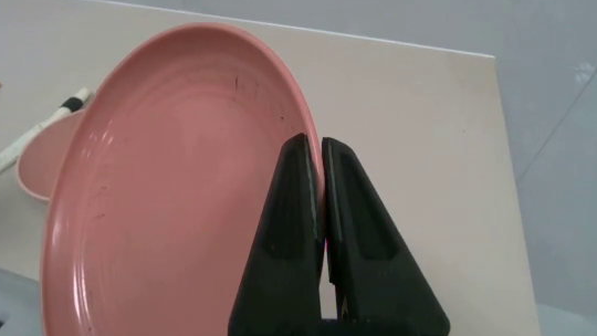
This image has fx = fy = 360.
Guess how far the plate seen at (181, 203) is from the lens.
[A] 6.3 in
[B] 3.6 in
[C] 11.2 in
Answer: [A] 6.3 in
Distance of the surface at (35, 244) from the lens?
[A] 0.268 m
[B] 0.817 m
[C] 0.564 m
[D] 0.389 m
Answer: [D] 0.389 m
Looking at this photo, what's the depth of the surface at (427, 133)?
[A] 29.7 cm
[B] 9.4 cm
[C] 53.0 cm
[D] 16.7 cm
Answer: [C] 53.0 cm
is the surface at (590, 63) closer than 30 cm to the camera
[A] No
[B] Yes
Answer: [A] No
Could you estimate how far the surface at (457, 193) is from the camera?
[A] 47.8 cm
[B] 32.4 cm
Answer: [A] 47.8 cm
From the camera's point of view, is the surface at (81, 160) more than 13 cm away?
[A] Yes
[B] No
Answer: [A] Yes
